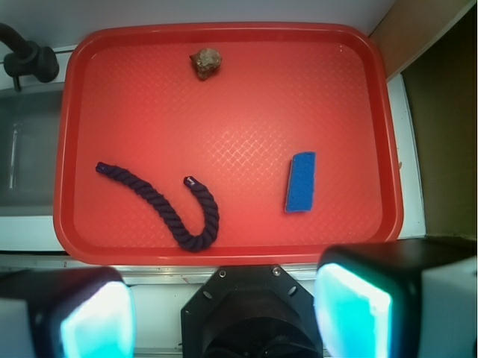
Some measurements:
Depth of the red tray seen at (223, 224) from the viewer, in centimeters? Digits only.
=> 28.9
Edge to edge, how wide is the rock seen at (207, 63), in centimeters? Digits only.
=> 3.6
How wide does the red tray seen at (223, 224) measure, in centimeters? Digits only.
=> 40.6
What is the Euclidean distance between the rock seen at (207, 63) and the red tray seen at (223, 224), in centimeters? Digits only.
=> 19.2
